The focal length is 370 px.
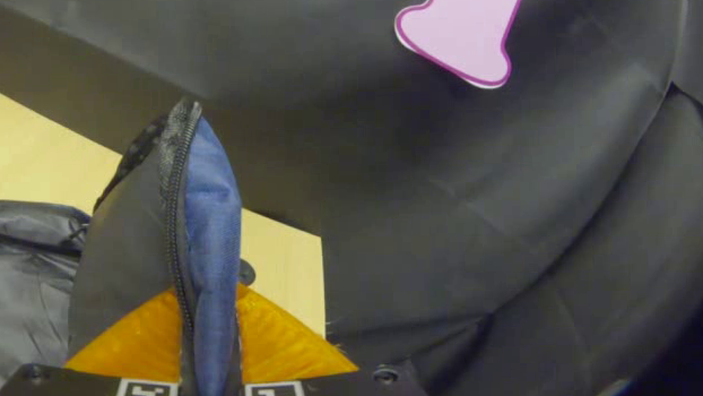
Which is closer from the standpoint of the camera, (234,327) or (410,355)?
(234,327)

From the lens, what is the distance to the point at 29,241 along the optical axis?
272mm

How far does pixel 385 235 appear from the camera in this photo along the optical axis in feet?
1.89

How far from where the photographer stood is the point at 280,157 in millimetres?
503

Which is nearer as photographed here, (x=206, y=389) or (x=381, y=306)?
(x=206, y=389)

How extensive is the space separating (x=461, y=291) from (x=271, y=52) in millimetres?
521

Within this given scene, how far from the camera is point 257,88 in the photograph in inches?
16.82

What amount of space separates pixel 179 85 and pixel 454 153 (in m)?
0.38

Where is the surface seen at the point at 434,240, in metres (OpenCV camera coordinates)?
(0.134, 0.074, 0.572)

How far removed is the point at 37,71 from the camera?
377 mm

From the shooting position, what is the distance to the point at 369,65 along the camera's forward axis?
418 mm

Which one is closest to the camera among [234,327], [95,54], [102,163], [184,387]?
[184,387]

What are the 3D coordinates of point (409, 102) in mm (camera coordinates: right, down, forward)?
(78, -128, 449)

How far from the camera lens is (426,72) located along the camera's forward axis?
0.43 meters

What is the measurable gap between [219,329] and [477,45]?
429 mm

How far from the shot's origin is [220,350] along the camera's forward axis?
0.10 m

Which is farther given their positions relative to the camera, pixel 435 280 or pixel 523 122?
pixel 435 280

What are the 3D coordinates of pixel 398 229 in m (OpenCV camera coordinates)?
(0.074, 0.053, 0.569)

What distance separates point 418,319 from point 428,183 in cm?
30.4

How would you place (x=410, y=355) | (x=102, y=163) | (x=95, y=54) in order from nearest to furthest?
(x=95, y=54)
(x=102, y=163)
(x=410, y=355)

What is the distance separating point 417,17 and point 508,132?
210mm

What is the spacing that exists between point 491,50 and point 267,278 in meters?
0.44

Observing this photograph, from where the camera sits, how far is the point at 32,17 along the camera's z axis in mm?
320
